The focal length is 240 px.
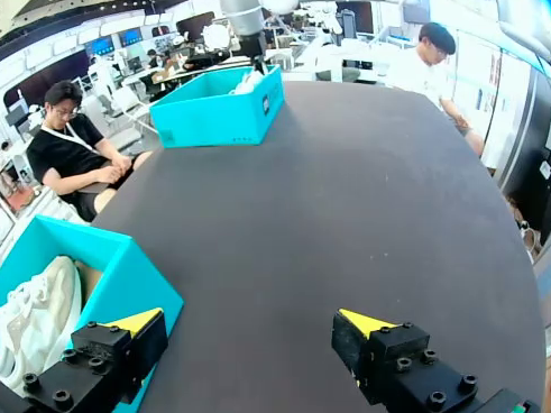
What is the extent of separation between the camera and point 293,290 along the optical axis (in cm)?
29.8

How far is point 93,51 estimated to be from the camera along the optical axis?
397.0cm

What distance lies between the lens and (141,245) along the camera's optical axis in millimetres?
374

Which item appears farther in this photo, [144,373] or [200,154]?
[200,154]

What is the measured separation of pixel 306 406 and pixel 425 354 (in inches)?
8.36

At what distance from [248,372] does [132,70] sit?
6263mm

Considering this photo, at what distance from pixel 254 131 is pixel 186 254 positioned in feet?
1.105

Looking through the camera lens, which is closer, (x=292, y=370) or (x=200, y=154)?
(x=292, y=370)

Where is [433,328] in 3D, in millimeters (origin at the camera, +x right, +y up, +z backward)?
(214, -152, -230)

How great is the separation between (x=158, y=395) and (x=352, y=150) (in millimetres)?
588

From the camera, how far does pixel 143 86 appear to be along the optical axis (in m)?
2.825

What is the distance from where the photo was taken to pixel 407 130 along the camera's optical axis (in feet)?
1.975

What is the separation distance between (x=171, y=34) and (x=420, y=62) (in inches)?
253.07

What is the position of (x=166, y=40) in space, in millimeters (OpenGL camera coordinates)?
(-2672, 4427, -4620)

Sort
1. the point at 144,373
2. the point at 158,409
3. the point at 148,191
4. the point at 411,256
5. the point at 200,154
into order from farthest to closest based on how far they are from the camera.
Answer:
the point at 200,154 > the point at 148,191 > the point at 411,256 > the point at 158,409 > the point at 144,373

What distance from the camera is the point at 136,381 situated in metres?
0.058

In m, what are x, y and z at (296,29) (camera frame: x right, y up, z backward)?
(0.540, 3.652, -3.899)

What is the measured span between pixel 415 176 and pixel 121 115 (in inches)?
125.87

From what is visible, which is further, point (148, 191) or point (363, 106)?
point (363, 106)

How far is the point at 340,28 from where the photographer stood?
270.0cm

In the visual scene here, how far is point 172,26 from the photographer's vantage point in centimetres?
470.5

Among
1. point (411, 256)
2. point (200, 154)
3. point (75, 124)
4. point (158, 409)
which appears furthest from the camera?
point (75, 124)

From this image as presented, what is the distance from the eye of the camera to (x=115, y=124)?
2972 mm
